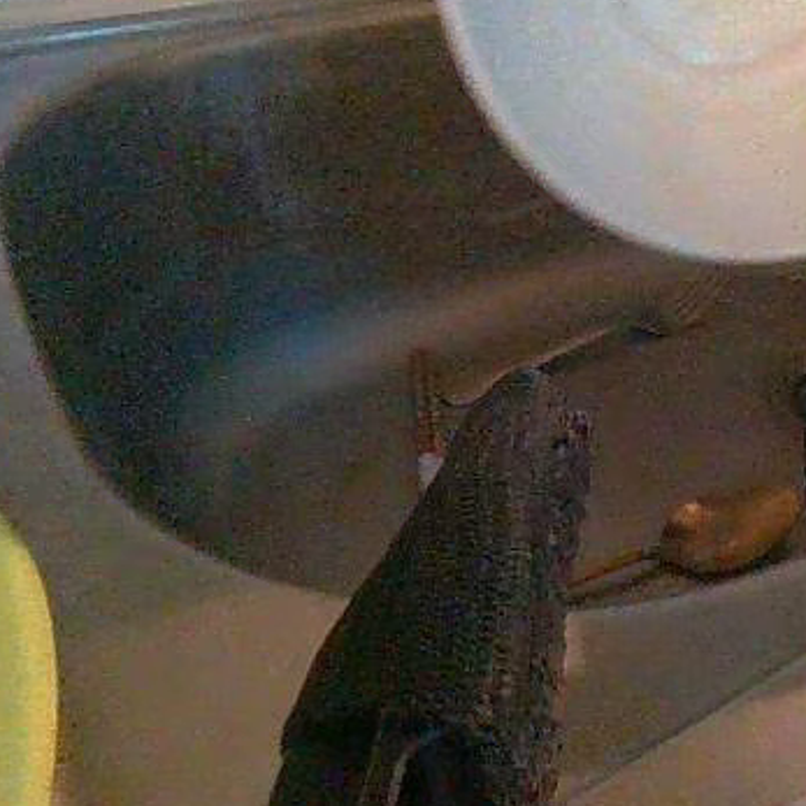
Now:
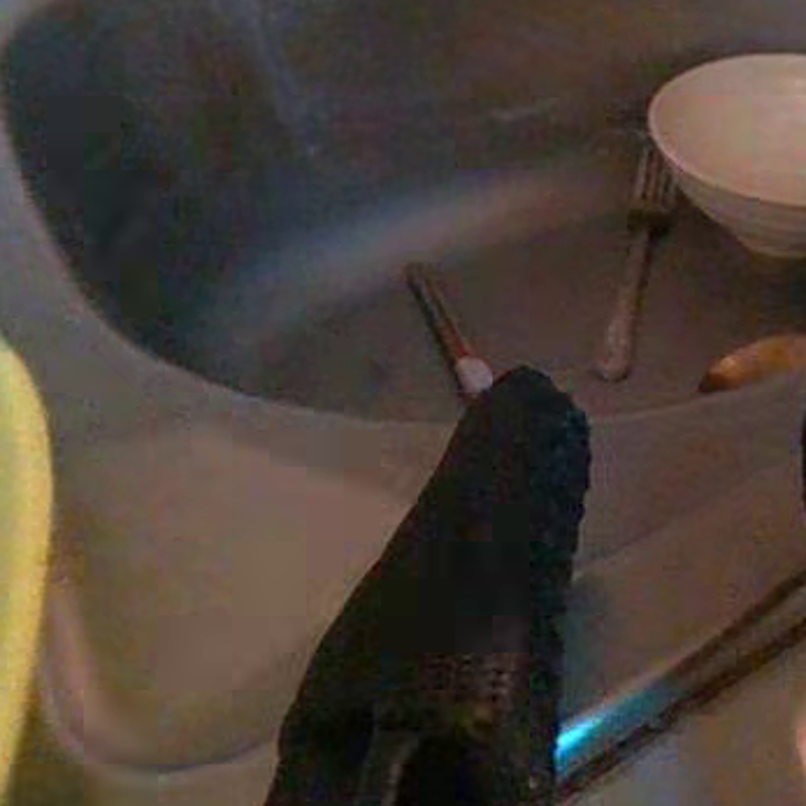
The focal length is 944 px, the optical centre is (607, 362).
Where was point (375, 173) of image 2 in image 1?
[362, 268]
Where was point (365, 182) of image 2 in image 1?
[352, 277]
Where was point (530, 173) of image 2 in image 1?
[515, 268]
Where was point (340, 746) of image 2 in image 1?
on the gripper
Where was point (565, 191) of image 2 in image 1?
[549, 287]
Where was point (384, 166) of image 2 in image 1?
[371, 261]
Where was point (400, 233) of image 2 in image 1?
[385, 327]
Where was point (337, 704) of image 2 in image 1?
on the gripper
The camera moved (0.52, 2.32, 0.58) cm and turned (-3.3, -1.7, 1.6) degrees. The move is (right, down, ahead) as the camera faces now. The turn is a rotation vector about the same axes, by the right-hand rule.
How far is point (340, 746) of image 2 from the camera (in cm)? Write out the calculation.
In image 1: it moves with the camera, so can't triangulate
Depth by eye ~ 6.1 cm
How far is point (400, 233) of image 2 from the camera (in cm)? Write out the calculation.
In image 1: (385, 327)
Lens distortion: small
Corrected for the turn = (385, 327) rotated by (3.3, 1.7, -1.6) degrees = (412, 279)
Parallax in y = 279 - 233 = 46 px
Pixels from centre = 279 - 362 = -83 px
Depth = (focal length * move down - pixels from centre * move ahead) / parallax = (944 * 2.32 - (-83) * 0.58) / 46 = (2190.08 - (-48.14)) / 46 = 2238.22 / 46 = 48.7 cm
